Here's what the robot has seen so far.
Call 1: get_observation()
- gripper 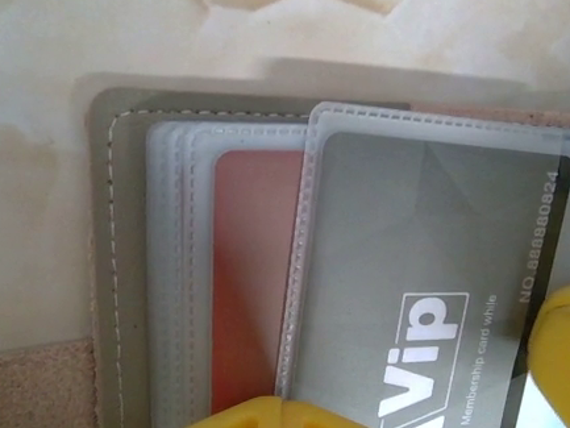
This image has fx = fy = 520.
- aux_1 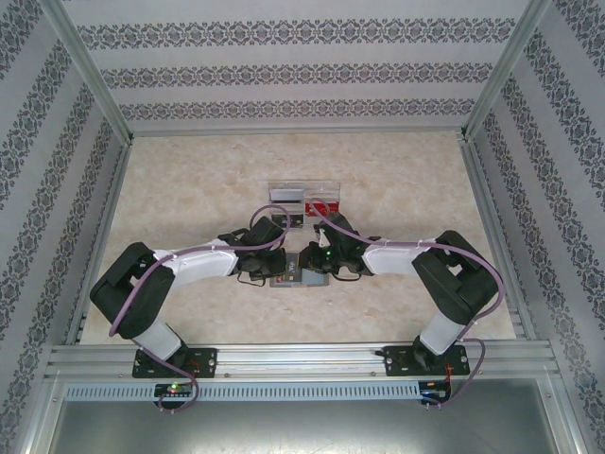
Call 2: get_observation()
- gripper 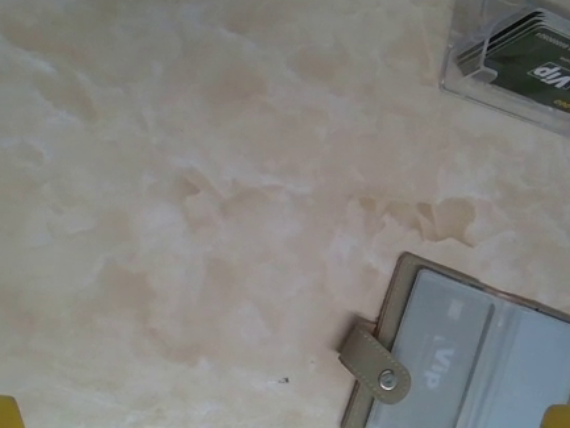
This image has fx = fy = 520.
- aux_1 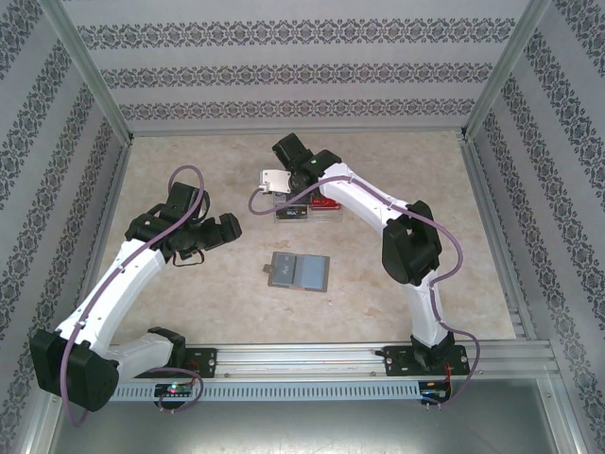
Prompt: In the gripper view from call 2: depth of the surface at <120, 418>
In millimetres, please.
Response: around 235 mm

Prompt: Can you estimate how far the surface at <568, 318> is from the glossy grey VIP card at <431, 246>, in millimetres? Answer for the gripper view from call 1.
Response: around 27 mm

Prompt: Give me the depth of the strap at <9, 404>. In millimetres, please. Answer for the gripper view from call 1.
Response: around 84 mm

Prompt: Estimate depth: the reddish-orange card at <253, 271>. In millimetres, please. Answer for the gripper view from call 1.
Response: around 86 mm

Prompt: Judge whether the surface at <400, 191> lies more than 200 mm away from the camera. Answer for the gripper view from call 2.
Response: yes

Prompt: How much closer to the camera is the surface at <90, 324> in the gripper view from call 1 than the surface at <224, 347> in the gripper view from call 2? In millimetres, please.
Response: 165 mm

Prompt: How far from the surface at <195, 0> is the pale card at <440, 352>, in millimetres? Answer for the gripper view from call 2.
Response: around 222 mm

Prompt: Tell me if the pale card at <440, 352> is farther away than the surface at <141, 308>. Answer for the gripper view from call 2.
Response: yes

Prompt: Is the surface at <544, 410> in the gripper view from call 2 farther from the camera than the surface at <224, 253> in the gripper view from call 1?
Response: yes

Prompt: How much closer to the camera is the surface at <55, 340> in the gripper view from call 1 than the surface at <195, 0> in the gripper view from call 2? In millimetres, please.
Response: 157 mm

